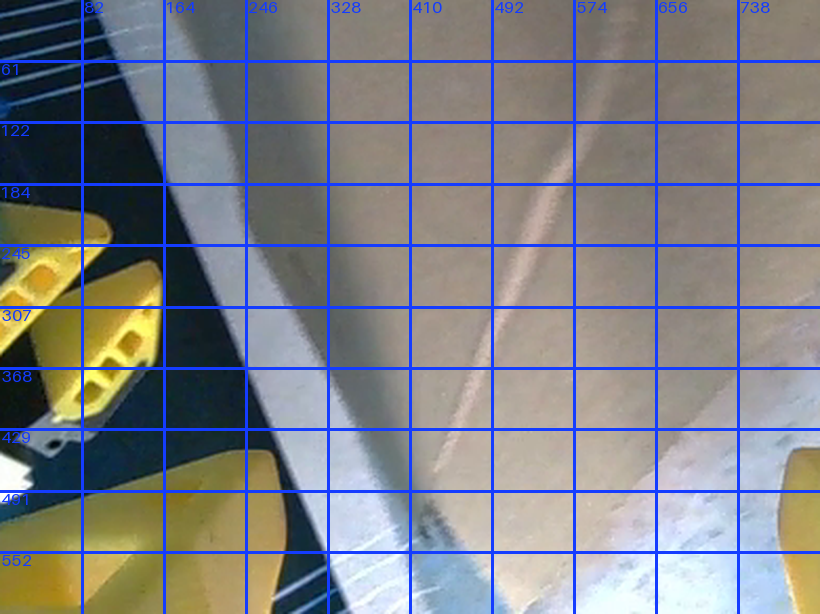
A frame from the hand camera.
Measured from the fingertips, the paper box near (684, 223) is 0.05 metres away.
